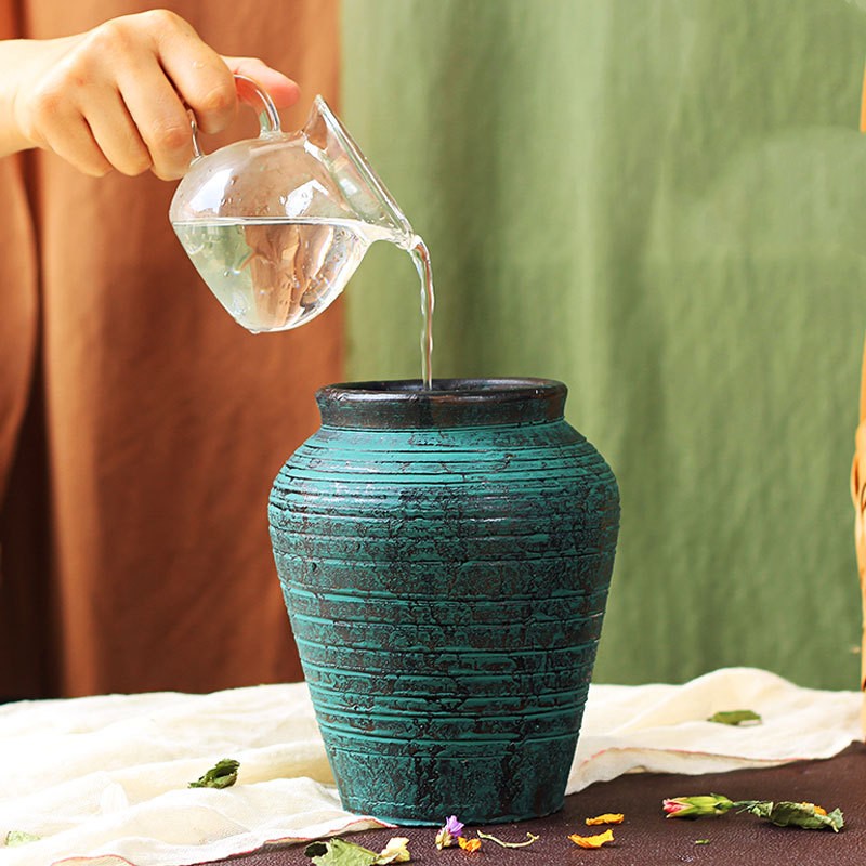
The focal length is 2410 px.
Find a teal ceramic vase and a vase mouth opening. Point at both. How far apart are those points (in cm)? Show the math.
Teal ceramic vase: at (445, 590), depth ≈ 110.3 cm
Vase mouth opening: at (442, 402), depth ≈ 112.2 cm
Gap across the image ≈ 8.6 cm
Depth gap = 112.2 − 110.3 = 1.9 cm
Straight-line distance = √(gap across the image² + depth gap²) = √(8.6² + 1.9²) = 8.8 cm
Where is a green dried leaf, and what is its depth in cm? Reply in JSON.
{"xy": [794, 814], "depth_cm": 111.8}
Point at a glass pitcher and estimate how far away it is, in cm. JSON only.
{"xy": [281, 217], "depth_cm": 113.7}
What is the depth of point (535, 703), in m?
1.127
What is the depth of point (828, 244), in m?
1.528
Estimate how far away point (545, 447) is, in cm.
113.0
